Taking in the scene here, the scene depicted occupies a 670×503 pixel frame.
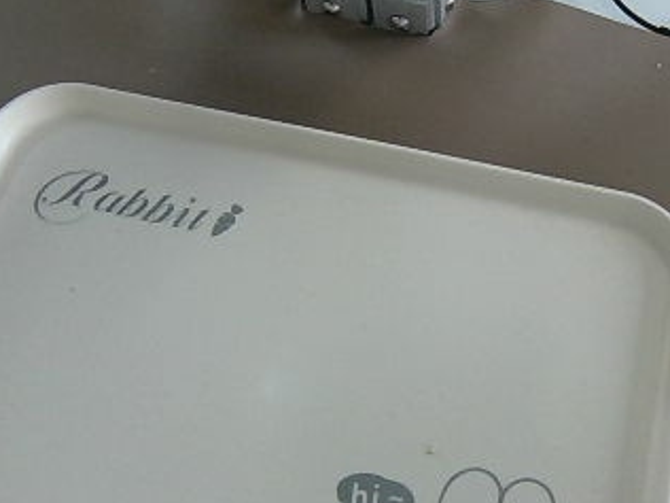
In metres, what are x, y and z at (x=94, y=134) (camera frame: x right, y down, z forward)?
(-0.104, -0.052, 0.448)

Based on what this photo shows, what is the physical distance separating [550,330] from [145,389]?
158 millimetres

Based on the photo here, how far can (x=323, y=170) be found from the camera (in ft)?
1.397

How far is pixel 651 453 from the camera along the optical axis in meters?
0.350

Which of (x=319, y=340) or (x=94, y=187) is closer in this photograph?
(x=319, y=340)

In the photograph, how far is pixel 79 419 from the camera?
1.279ft

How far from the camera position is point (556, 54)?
44.0 cm

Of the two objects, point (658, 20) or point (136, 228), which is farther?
point (658, 20)

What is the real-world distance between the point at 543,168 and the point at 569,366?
90 millimetres

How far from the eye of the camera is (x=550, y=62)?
0.438m

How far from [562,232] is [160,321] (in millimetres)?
166

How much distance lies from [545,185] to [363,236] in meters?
0.079

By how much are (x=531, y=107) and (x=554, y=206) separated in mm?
53

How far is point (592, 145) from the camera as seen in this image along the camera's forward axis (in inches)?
16.40

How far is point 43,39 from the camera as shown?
0.477 meters

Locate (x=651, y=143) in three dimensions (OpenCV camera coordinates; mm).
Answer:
(138, -47, 414)

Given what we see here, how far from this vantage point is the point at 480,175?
408mm

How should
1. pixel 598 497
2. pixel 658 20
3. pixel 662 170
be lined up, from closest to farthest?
pixel 598 497, pixel 662 170, pixel 658 20

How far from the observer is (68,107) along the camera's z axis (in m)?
0.450

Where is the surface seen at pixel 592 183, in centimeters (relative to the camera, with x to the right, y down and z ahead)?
(11.0, -2.9, 40.8)

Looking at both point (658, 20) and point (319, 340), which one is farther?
point (658, 20)

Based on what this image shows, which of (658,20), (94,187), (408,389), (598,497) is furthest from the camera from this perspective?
(658,20)

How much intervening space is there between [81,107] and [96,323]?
0.103 metres
